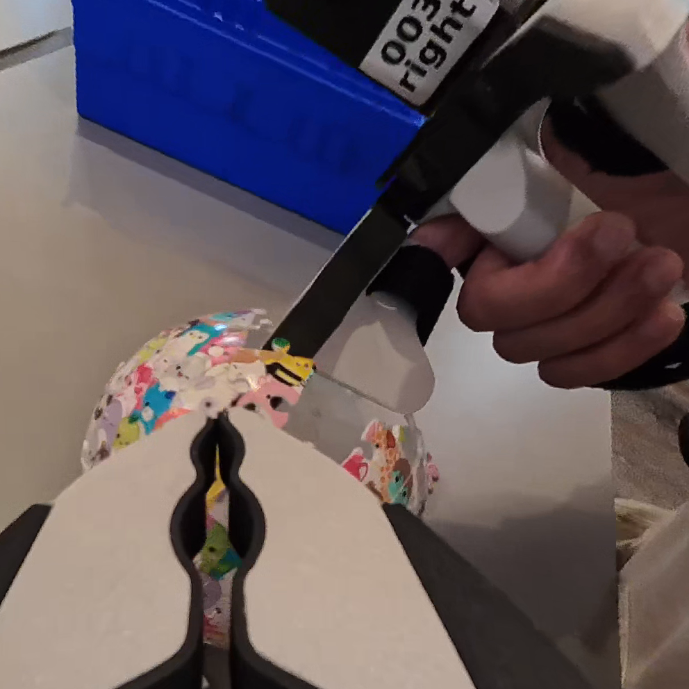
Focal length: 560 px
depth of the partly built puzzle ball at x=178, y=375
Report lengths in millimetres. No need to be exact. 167 millimeters.
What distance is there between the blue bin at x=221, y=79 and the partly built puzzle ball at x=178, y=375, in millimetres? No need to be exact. 347 millimeters.
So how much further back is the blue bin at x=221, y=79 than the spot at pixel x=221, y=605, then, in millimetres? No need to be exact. 296 millimeters.
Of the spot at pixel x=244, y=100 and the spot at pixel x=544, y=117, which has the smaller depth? The spot at pixel x=544, y=117.
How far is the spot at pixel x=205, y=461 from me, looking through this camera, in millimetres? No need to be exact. 111 millimeters.
